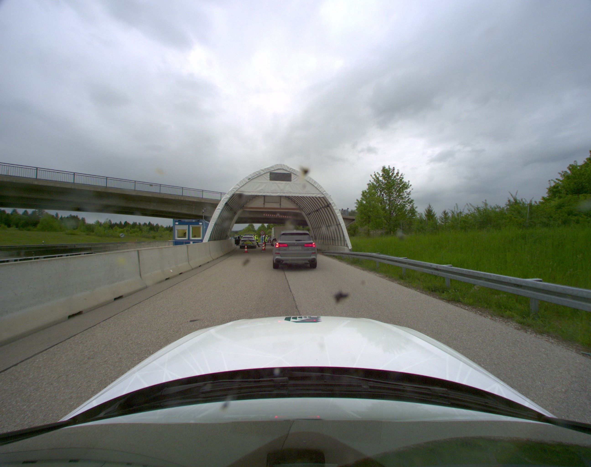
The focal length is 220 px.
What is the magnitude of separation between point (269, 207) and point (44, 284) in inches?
883

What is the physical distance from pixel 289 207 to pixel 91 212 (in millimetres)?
30073

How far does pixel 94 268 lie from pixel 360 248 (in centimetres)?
1417

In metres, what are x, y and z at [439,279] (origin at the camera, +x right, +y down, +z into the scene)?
(4.49, 1.51, 7.12)

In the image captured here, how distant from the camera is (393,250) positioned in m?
12.1

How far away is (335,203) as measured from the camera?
55.8 ft

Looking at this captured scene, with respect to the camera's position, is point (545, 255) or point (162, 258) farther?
point (162, 258)

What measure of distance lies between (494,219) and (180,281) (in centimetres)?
1725

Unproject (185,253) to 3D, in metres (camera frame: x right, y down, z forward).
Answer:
(-5.11, 0.93, 9.87)

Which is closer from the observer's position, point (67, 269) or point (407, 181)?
point (67, 269)

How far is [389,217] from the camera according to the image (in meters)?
33.3

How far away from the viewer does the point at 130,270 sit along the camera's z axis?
6.22 metres

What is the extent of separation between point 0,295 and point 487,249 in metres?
11.5

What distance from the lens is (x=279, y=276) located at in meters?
7.96

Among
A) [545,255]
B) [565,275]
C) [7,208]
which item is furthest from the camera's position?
[7,208]

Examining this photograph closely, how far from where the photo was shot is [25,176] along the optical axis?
2089 centimetres

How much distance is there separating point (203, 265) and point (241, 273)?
12.4 feet

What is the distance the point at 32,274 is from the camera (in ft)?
12.4

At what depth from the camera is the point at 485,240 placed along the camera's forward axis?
27.3 ft

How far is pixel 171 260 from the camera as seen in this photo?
8.55 metres

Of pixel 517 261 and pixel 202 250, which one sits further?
pixel 202 250

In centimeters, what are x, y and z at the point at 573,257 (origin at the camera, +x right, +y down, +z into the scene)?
(663, 61, 535)

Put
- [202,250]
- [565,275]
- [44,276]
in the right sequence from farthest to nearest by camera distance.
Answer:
[202,250], [565,275], [44,276]
